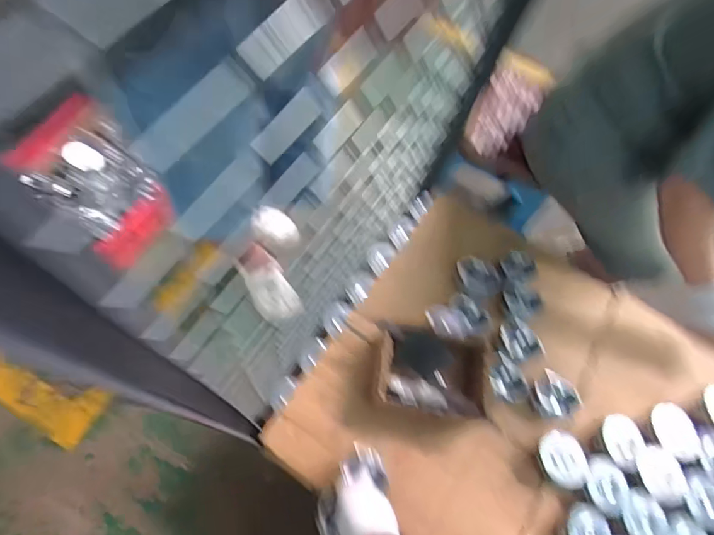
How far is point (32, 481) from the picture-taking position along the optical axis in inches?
39.52

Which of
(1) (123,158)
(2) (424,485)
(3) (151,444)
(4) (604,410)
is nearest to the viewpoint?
(2) (424,485)

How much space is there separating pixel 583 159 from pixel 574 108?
0.306 ft

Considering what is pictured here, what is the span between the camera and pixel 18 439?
1.025 meters

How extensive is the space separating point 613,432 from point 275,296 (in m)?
0.822

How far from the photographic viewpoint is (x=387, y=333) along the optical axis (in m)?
0.811

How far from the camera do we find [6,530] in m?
0.955

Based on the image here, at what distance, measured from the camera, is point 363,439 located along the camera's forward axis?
2.685 ft

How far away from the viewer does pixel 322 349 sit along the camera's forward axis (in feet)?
2.834

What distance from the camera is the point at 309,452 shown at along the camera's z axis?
2.624ft

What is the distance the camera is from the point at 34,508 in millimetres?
985

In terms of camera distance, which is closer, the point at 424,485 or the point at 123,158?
the point at 424,485

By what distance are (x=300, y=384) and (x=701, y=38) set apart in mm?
789

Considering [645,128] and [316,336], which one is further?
[316,336]

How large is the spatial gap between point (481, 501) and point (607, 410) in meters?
0.322

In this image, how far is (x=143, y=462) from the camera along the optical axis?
105.4 centimetres

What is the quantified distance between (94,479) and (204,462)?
266 millimetres

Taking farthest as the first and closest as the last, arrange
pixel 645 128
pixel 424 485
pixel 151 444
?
pixel 151 444 → pixel 424 485 → pixel 645 128

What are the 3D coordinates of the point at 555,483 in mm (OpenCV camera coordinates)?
(336, 373, 796)

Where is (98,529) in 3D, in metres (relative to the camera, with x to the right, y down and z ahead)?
(-0.612, 0.620, 0.985)

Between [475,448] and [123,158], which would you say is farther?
[123,158]

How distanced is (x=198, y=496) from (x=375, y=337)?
2.061 ft

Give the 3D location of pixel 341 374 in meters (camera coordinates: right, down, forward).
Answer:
(-0.034, 0.209, 0.860)
